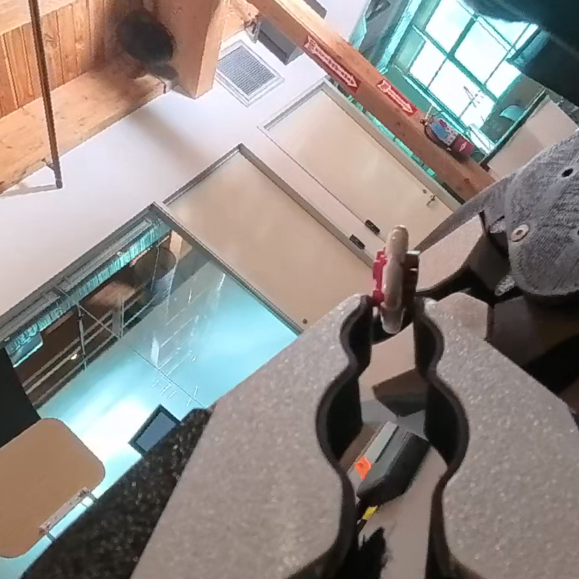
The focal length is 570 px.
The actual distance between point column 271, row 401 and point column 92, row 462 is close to 172 cm.
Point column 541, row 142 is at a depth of 428 cm.
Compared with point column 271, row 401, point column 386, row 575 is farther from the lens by 25 cm.
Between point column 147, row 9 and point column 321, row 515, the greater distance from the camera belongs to point column 147, row 9.
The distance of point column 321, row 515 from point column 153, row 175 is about 481 cm.
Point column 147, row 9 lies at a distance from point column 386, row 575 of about 507 cm.
